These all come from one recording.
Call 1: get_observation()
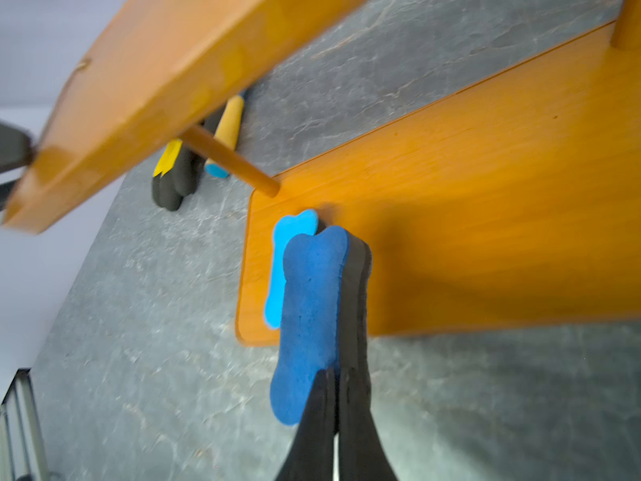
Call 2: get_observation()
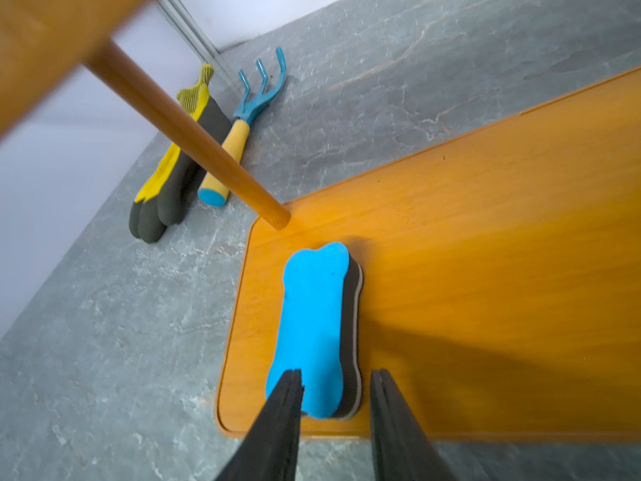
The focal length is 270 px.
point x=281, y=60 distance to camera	341 millimetres
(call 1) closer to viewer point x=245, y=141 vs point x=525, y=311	point x=525, y=311
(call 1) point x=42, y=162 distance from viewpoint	122 millimetres
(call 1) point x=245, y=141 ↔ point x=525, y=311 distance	299 millimetres
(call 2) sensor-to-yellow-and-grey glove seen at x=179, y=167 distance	292 millimetres
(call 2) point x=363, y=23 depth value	308 millimetres
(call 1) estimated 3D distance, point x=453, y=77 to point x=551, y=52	54 millimetres
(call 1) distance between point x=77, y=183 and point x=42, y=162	38 millimetres
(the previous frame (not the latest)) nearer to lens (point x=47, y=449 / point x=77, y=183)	point x=77, y=183
